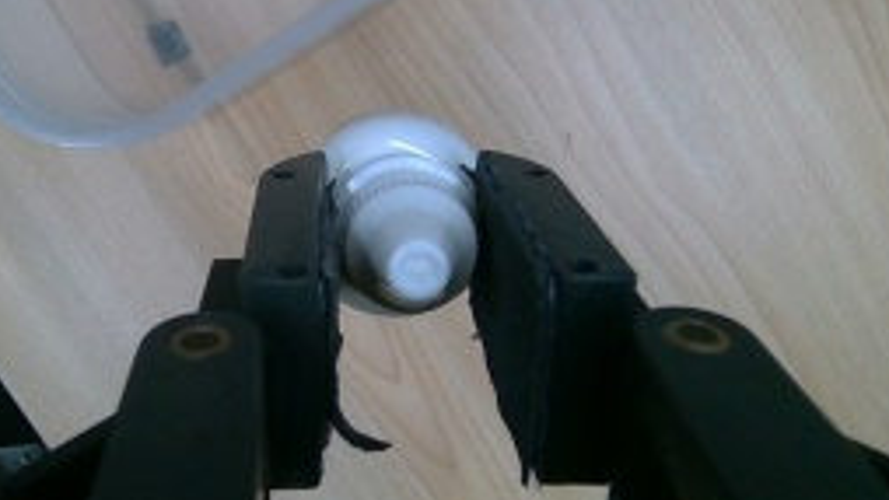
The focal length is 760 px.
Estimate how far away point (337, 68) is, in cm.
27.4
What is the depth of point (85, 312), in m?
0.27
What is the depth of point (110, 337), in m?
0.27
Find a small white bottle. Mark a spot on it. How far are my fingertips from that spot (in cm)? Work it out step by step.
Where the fingertips would meet: pixel (398, 204), depth ~ 11.2 cm
Small white bottle: pixel (397, 159), depth ~ 10.5 cm
Ahead = object depth - fingertip depth = 10.5 - 11.2 = -0.7 cm
Right of the fingertips ~ -0.1 cm
Down from the fingertips ~ -0.7 cm
Total distance = sqrt(ahead**2 + right**2 + down**2) = sqrt((-0.7)**2 + (-0.1)**2 + (-0.7)**2) = 1.0 cm
